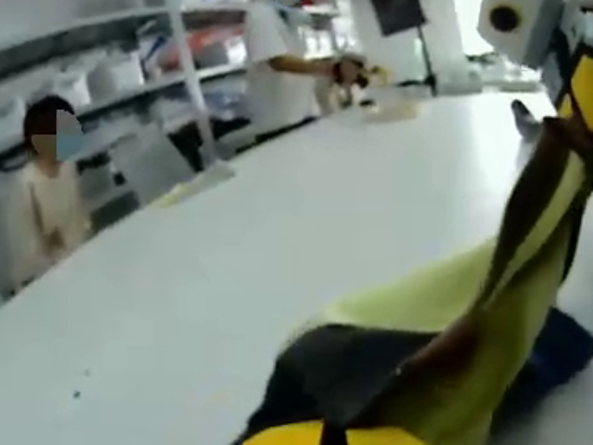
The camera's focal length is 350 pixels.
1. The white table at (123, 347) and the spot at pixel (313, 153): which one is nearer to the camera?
white table at (123, 347)
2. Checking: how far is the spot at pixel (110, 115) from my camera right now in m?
2.45
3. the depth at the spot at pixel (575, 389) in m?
0.17
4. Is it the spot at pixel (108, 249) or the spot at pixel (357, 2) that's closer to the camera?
spot at pixel (108, 249)
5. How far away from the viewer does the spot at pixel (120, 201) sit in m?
1.88
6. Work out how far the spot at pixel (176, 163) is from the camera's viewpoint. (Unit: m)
1.91
